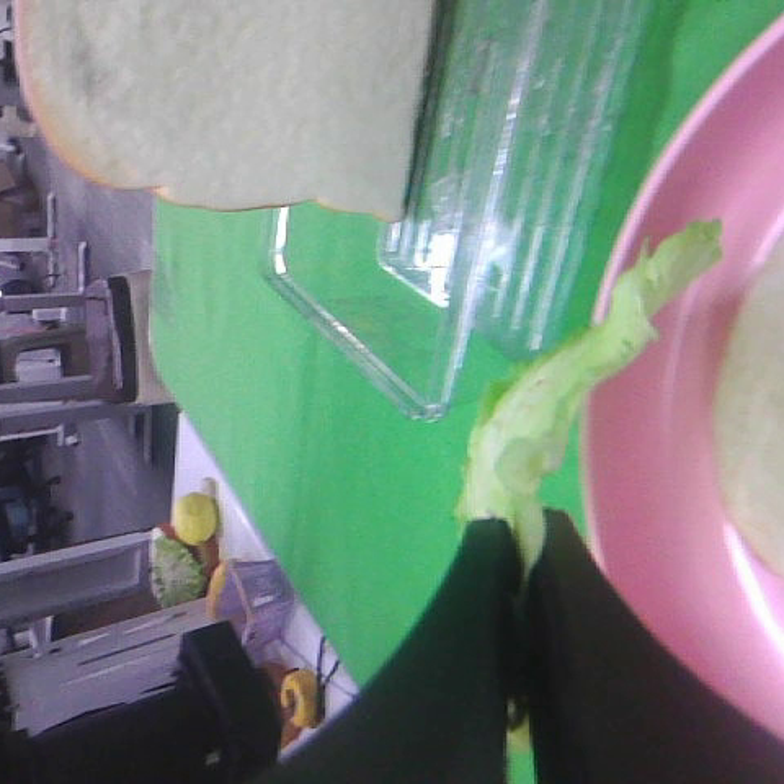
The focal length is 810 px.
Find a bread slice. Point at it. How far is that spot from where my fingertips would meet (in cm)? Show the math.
Where the fingertips would meet: pixel (504, 574), depth ~ 12.0 cm
Bread slice: pixel (221, 105), depth ~ 27.2 cm
Forward = object depth - fingertip depth = 27.2 - 12.0 = 15.2 cm
Right of the fingertips ~ -9.3 cm
Down from the fingertips ~ -11.6 cm
Total distance = sqrt(forward**2 + right**2 + down**2) = sqrt(15.2**2 + (-9.3)**2 + (-11.6)**2) = 21.3 cm
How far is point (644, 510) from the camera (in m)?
0.212
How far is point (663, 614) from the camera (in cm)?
21.0
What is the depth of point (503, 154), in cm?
21.0
